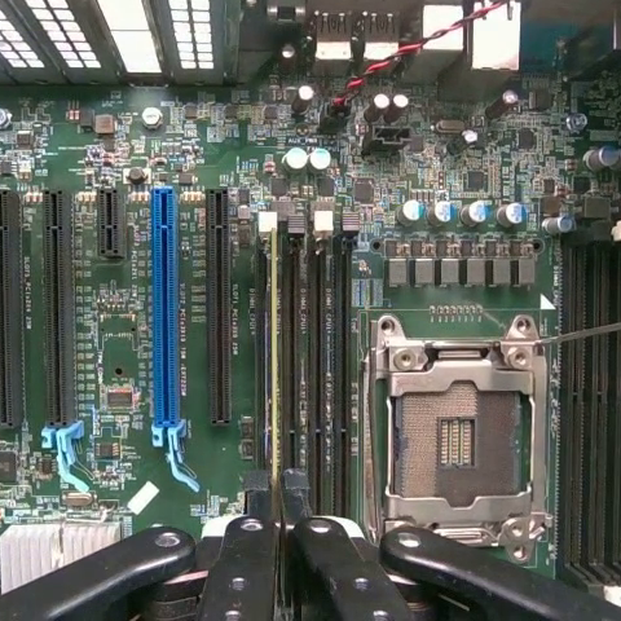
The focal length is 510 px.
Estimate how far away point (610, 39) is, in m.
0.183
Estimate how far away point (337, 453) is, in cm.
20.3
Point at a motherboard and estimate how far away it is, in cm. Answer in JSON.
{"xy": [221, 283], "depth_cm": 19.7}
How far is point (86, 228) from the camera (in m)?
0.200
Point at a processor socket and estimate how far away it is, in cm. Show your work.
Pixel: (466, 439)
Endpoints: (388, 440), (547, 436)
Apparent span = √((547 - 388)² + (440 - 436)²) = 159 px
Real span ≈ 6.7 cm
Depth = focal length × real span / apparent span = 510 × 6.7 / 159 = 21.5 cm
